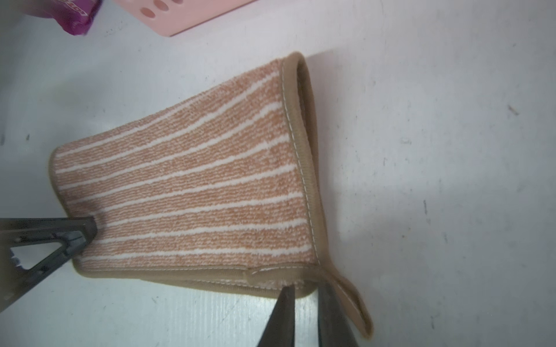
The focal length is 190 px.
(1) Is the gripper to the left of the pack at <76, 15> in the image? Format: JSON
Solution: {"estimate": false}
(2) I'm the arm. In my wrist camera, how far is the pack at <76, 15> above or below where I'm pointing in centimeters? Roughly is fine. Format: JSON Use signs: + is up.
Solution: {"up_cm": 14}
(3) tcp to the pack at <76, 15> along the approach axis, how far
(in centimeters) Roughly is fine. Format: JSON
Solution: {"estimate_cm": 20}
